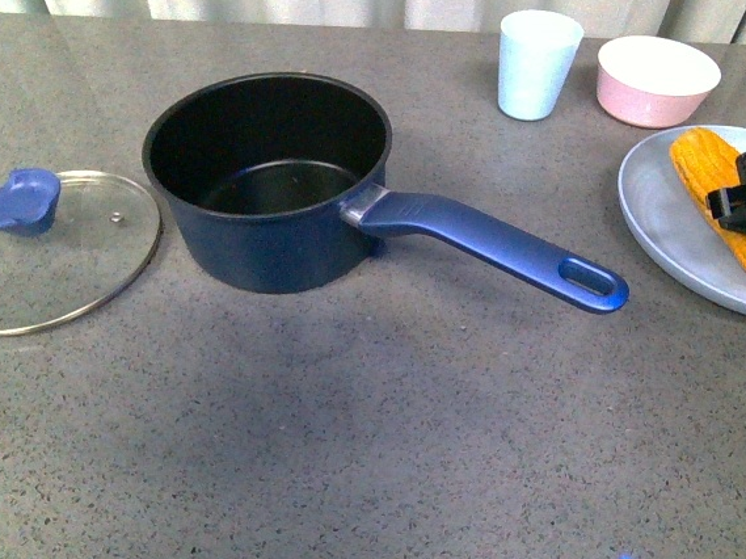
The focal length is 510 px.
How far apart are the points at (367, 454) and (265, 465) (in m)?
0.061
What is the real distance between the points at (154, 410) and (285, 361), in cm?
8.5
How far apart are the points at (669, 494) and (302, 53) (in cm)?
58.7
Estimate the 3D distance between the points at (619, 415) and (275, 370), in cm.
22.7
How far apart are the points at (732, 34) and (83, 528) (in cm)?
85.9
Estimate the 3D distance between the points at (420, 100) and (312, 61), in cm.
15.1
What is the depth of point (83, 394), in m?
0.331
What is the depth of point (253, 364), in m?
0.347
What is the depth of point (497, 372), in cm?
34.7
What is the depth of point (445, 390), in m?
0.334
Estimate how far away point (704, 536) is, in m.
0.284
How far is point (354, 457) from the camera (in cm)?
30.5
